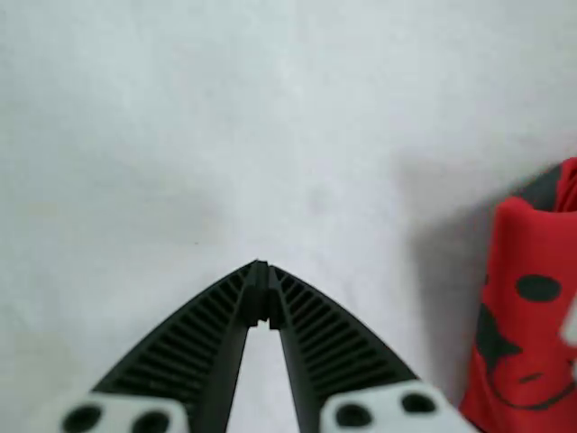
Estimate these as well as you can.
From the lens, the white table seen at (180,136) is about 14.2 centimetres away.
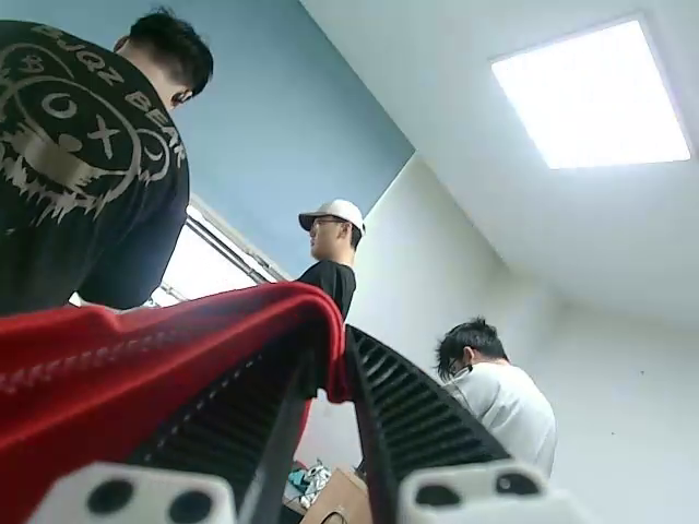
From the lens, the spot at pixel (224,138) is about 265.6 centimetres away.
